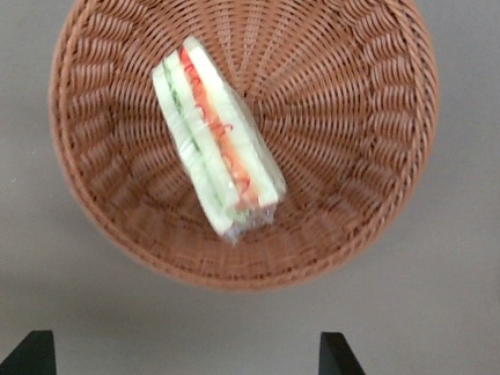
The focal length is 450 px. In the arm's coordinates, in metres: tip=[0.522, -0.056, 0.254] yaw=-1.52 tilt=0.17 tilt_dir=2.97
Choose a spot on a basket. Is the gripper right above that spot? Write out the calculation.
Basket: pixel (307, 21)
Where the gripper would land: (212, 205)
Gap right in the picture ≈ 0.071 m
Gap up in the picture ≈ 0.117 m
Picture right, in the arm's axes = (cos(yaw), sin(yaw)) = (cos(-1.52), sin(-1.52)) = (0.051, -0.999)
Picture up, in the arm's axes = (-sin(yaw), cos(yaw)) = (0.999, 0.051)
Move = gap right × picture right + gap up × picture up = 0.071 × (0.051, -0.999) + 0.117 × (0.999, 0.051) = (0.121, -0.065) m
Target = tip + move = (0.522, -0.056) + (0.121, -0.065) = (0.643, -0.121) m
Length of the move = √(0.121² + (-0.065)²) = 0.137 m
Lined up (within 0.02 m)? 0.137 ≥ 0.02, so no
